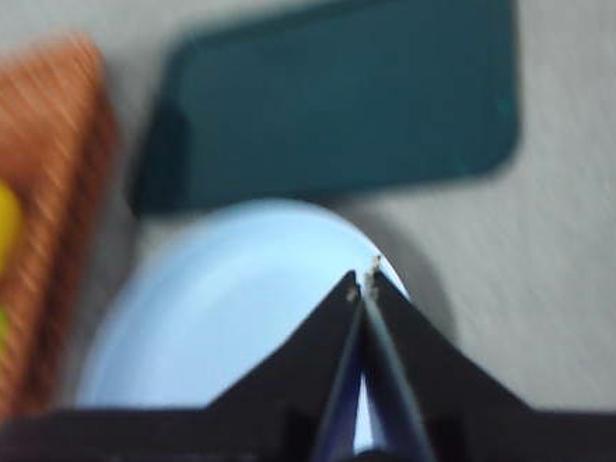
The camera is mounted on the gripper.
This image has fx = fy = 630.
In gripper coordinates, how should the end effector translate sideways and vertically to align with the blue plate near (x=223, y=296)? It's 8.4 centimeters left and 13.7 centimeters down.
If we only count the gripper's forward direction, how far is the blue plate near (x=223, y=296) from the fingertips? The blue plate is 21.9 centimeters ahead.
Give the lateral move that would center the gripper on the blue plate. It's 8.4 centimeters left.
